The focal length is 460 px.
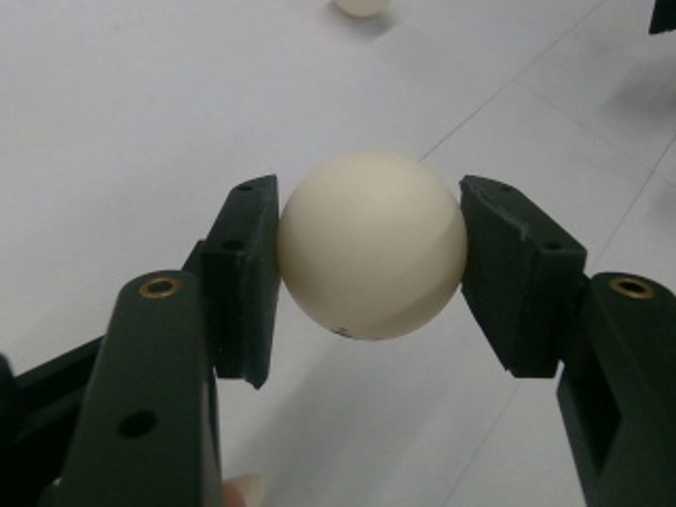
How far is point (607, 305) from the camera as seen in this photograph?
72mm

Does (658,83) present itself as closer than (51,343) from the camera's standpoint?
No

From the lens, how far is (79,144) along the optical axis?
0.619ft

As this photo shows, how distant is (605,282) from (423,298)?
1.41 inches

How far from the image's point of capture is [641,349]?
62 millimetres

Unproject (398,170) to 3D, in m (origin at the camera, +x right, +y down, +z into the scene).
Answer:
(0.014, -0.019, 0.103)

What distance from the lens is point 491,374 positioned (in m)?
0.17

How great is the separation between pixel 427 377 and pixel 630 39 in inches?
12.06

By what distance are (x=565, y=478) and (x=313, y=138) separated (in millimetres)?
169

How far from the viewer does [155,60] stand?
22.3cm

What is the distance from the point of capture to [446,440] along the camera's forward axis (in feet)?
0.50

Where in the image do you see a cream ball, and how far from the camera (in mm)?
(372, 241), 96 mm

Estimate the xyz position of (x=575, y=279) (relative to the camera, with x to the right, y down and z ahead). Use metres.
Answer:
(0.042, 0.005, 0.081)

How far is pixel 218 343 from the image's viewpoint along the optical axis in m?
0.09

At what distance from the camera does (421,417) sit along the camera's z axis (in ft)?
0.51

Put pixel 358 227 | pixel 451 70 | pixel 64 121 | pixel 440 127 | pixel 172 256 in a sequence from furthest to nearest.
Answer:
1. pixel 451 70
2. pixel 440 127
3. pixel 64 121
4. pixel 172 256
5. pixel 358 227

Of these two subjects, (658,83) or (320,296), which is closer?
(320,296)
